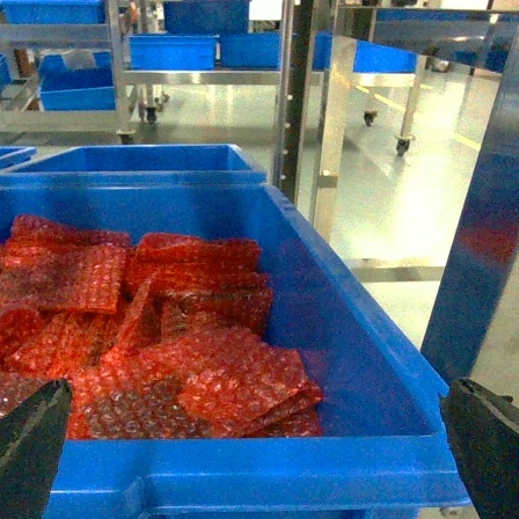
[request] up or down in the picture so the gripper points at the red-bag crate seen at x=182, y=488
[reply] down
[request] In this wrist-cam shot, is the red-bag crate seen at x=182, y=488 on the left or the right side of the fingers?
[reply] left
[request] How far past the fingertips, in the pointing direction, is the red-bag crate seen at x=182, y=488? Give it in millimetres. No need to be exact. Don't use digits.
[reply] fourteen millimetres
